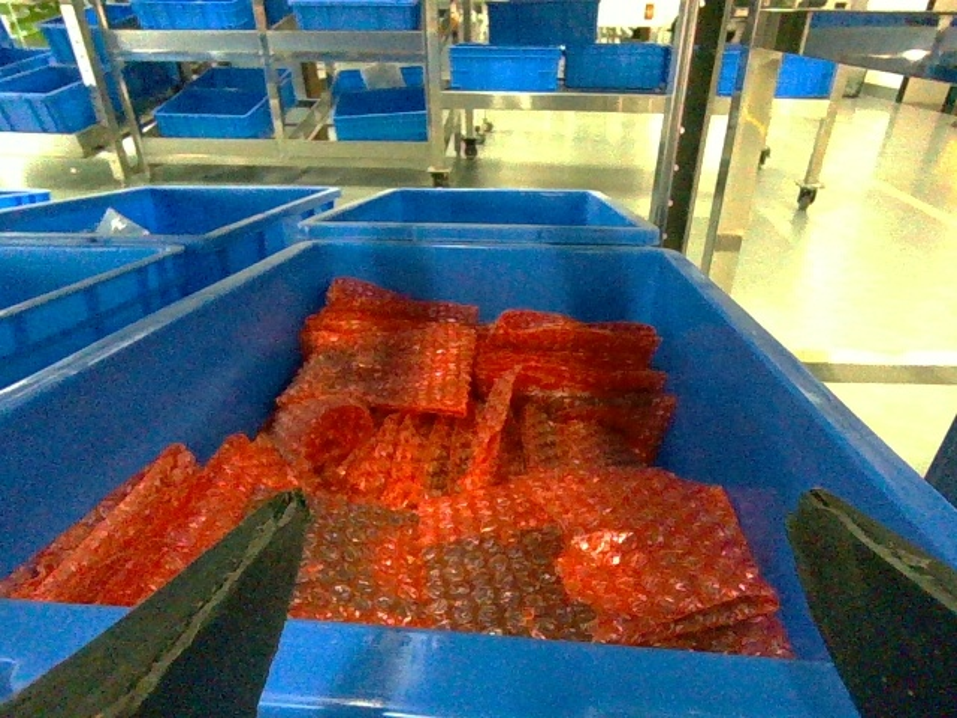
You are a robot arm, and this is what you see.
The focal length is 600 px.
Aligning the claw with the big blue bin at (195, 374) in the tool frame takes 189 millimetres to the left and 113 millimetres down.
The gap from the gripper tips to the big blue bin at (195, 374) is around 321 millimetres.
